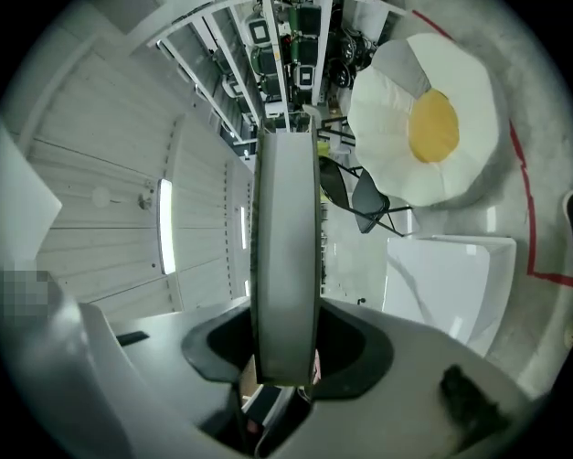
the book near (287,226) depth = 81 millimetres
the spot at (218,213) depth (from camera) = 3343 millimetres
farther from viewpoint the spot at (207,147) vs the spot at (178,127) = The spot at (207,147)
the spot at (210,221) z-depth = 2987 millimetres
